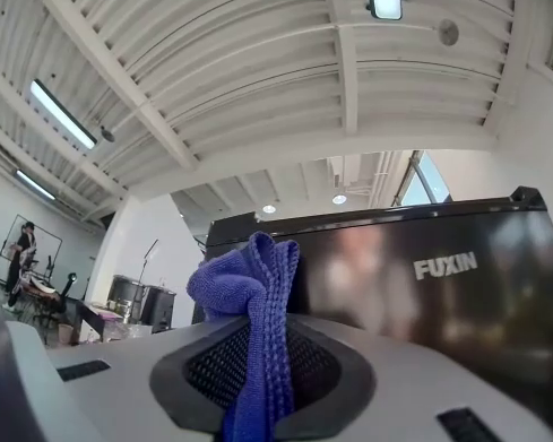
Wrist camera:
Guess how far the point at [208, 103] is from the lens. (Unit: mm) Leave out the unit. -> 1507
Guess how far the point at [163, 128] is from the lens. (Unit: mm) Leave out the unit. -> 1575
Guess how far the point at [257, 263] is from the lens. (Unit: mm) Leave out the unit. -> 104
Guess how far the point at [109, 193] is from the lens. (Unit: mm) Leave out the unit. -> 2592
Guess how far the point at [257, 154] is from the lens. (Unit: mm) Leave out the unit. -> 1904
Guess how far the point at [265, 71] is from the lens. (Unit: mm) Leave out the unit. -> 1283
